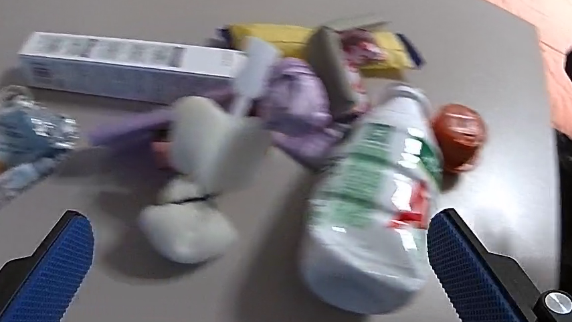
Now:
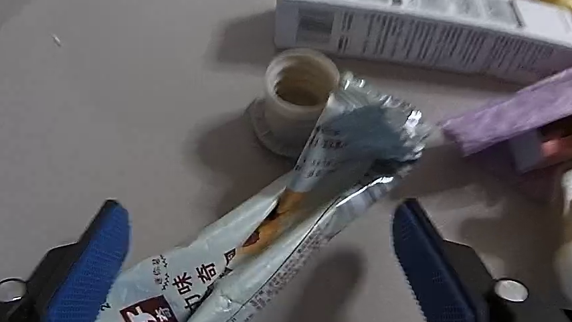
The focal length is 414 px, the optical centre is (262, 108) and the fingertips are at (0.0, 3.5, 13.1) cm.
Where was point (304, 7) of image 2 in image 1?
[32, 60]
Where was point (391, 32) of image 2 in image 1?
[83, 74]
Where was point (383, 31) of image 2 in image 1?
[78, 74]
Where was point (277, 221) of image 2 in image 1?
out of view
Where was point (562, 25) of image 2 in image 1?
[223, 62]
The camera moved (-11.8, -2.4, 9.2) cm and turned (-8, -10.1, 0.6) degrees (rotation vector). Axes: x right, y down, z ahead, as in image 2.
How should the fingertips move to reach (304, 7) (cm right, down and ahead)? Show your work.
Same point in image 1: (32, 60)
Lens distortion: too large to triangulate
Depth ≈ 15.2 cm
Right of the camera = (x - centre x) * depth / focal length = (304 - 262) * 15.2 / 414 = 1.5 cm
Down from the camera = (y - centre y) * depth / focal length = (7 - 108) * 15.2 / 414 = -3.7 cm
Offset = (right, down, depth) - fingertips = (1.5, -3.7, 15.2) - (0.0, 3.5, 13.1) = (1.5, -7.2, 2.1) cm
Would closing now pinch that exact spot? no
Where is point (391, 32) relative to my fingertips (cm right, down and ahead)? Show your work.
Same point in image 1: (83, 74)
Lens distortion: too large to triangulate
Depth ≈ 15.5 cm
Right of the camera ≈ 5.1 cm
Down from the camera ≈ -3.0 cm
Offset = (right, down, depth) - fingertips = (5.1, -3.0, 15.5) - (0.0, 3.5, 13.1) = (5.1, -6.5, 2.4) cm
Would closing now pinch that exact spot? no
